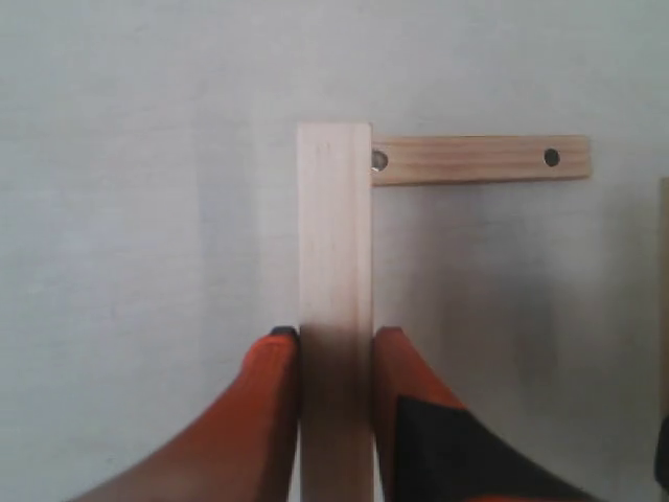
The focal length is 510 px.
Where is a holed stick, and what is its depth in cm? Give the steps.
Position in the image: (481, 159)
Edge pixels: (481, 136), (481, 182)
Apparent size = 182 - 136 = 46 px
Actual size ≈ 1.9 cm
Distance = focal length × actual size / apparent size = 510 × 1.9 / 46 = 21.1 cm
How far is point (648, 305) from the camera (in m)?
0.224
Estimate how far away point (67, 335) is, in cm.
16.4
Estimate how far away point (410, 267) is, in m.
0.196
